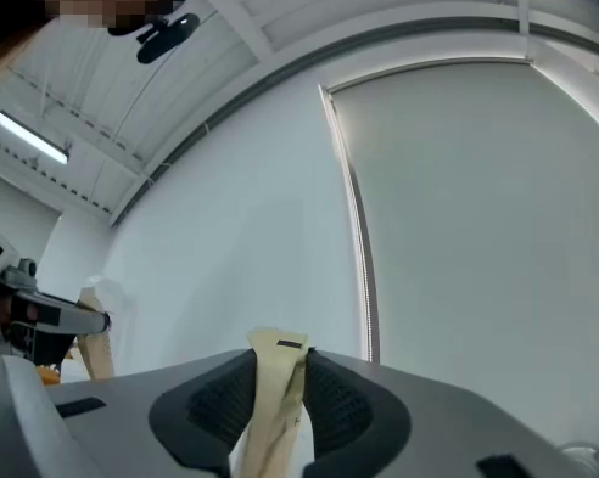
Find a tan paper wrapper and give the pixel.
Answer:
[268,432]

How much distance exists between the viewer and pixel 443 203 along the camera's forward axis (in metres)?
0.478

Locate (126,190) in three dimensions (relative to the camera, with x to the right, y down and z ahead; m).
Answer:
(-2.320, -0.731, 1.861)

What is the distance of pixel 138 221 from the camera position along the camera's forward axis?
4.551ft

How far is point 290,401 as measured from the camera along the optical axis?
0.090m

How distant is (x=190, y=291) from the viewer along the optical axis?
514 mm

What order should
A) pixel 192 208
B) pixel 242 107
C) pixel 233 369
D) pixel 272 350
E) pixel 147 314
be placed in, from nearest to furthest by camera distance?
pixel 233 369
pixel 272 350
pixel 147 314
pixel 192 208
pixel 242 107

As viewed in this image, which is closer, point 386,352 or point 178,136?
point 386,352

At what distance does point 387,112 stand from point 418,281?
31.64 inches

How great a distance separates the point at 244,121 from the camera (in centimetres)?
105.2

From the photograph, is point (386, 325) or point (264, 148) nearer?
point (386, 325)

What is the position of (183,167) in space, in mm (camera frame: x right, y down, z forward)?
(-929, -608, 1293)

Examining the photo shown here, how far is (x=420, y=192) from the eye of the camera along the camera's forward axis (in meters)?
0.526

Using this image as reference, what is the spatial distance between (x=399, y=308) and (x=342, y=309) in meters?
0.205

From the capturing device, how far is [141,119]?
4.173 ft

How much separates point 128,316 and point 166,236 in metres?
0.500

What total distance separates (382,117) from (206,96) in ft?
4.503

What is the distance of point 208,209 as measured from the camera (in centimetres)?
69.3
